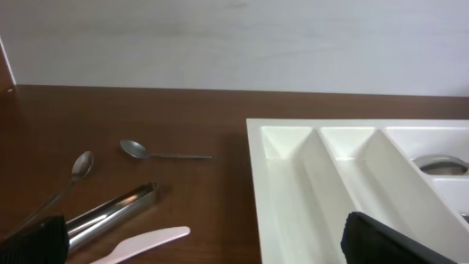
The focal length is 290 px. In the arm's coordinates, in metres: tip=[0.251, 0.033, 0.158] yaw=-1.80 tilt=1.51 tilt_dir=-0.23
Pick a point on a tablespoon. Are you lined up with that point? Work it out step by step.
Tablespoon: pixel (436, 165)
Going straight down, the gripper lands: below the image
Offset right in the image ≈ 0.295 m
Offset up in the image ≈ 0.239 m
Image right, in the arm's axes = (cos(yaw), sin(yaw)) = (cos(-1.80), sin(-1.80)) = (-0.227, -0.974)
Image up, in the arm's axes = (-sin(yaw), cos(yaw)) = (0.974, -0.227)
Move = offset right × image right + offset up × image up = 0.295 × (-0.227, -0.974) + 0.239 × (0.974, -0.227) = (0.166, -0.342) m
New position = tip + move = (0.251, 0.033) + (0.166, -0.342) = (0.417, -0.309) m
Length of the move = √(0.166² + (-0.342)²) = 0.380 m
Lined up (within 0.02 m)? 0.380 ≥ 0.02, so no
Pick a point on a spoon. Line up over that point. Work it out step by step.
Spoon: pixel (131, 146)
Going straight down, the gripper lands: below the image
Offset right in the image ≈ -0.114 m
Offset up in the image ≈ 0.285 m
Image right, in the arm's axes = (cos(yaw), sin(yaw)) = (cos(-1.80), sin(-1.80)) = (-0.227, -0.974)
Image up, in the arm's axes = (-sin(yaw), cos(yaw)) = (0.974, -0.227)
Move = offset right × image right + offset up × image up = -0.114 × (-0.227, -0.974) + 0.285 × (0.974, -0.227) = (0.303, 0.046) m
New position = tip + move = (0.251, 0.033) + (0.303, 0.046) = (0.554, 0.079) m
Length of the move = √(0.303² + 0.046²) = 0.306 m
Lined up before moving (within 0.02 m)? 0.306 ≥ 0.02, so no
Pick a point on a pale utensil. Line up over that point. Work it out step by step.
Pale utensil: pixel (149, 240)
Going straight down, the gripper lands: below the image
Offset right in the image ≈ -0.062 m
Offset up in the image ≈ 0.133 m
Image right, in the arm's axes = (cos(yaw), sin(yaw)) = (cos(-1.80), sin(-1.80)) = (-0.227, -0.974)
Image up, in the arm's axes = (-sin(yaw), cos(yaw)) = (0.974, -0.227)
Move = offset right × image right + offset up × image up = -0.062 × (-0.227, -0.974) + 0.133 × (0.974, -0.227) = (0.144, 0.030) m
New position = tip + move = (0.251, 0.033) + (0.144, 0.030) = (0.395, 0.063) m
Length of the move = √(0.144² + 0.030²) = 0.147 m
Lined up before moving (within 0.02 m)? 0.147 ≥ 0.02, so no
